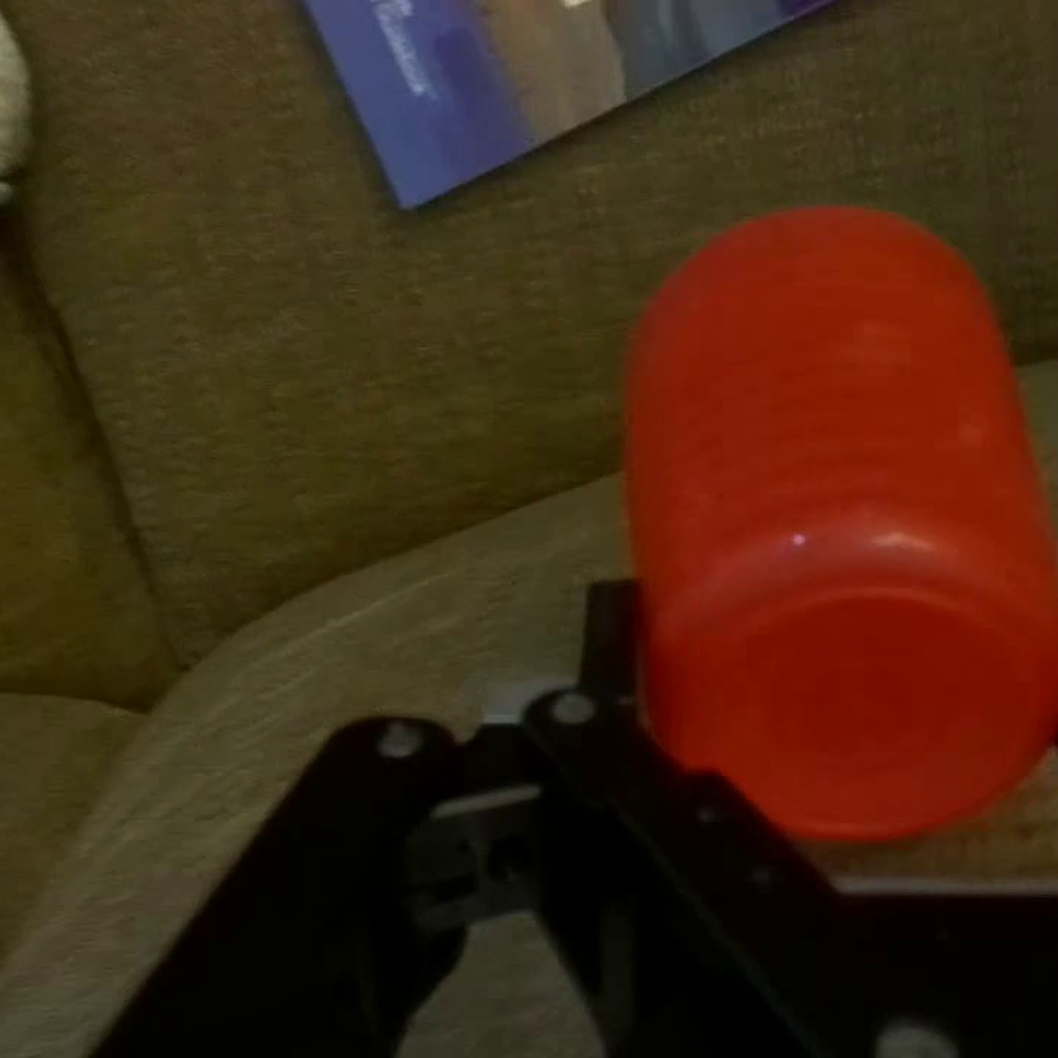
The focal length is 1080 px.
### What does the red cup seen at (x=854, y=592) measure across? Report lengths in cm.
About 5.8 centimeters across.

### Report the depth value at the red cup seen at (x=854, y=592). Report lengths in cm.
Close to 13.4 centimeters.

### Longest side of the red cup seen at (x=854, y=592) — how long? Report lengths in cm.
About 10.0 centimeters.

